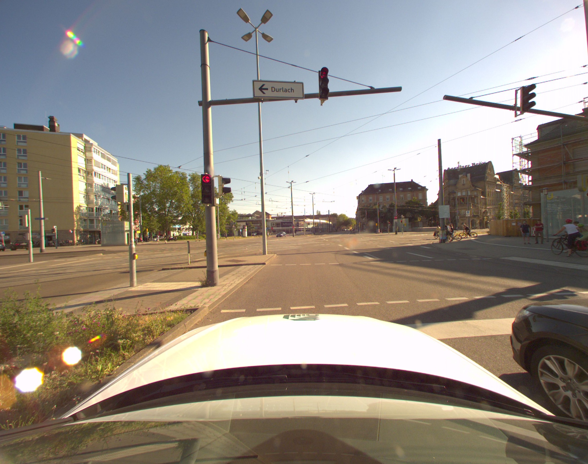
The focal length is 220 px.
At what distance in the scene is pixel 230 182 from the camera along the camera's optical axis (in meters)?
6.63

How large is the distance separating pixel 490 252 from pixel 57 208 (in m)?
68.1

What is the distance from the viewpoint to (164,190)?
56.0m

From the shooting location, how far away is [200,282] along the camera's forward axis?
22.1ft

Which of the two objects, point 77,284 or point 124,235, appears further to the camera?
point 124,235

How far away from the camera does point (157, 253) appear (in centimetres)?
1933

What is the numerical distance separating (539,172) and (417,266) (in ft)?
99.1

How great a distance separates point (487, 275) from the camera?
24.0ft

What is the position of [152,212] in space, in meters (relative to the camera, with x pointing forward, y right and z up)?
(56.78, -37.49, 4.68)

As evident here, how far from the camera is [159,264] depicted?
11460 millimetres

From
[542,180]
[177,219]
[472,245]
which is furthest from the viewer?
[177,219]

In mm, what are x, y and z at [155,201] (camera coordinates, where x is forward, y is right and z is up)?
(56522, -36758, 7506)

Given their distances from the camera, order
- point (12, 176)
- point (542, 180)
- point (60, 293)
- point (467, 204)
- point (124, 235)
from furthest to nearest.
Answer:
point (467, 204) → point (12, 176) → point (124, 235) → point (542, 180) → point (60, 293)

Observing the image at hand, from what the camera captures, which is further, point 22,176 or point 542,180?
point 22,176

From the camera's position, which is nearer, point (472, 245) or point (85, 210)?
point (472, 245)

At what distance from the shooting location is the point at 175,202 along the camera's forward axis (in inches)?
2206

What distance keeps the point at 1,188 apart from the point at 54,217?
31.4ft

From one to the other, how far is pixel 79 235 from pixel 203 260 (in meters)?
54.0

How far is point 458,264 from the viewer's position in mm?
9764

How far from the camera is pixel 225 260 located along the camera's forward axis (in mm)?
11433

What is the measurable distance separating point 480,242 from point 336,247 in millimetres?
12465

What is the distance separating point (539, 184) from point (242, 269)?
3501 cm

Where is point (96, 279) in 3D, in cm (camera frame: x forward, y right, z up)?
(822, -754, -180)
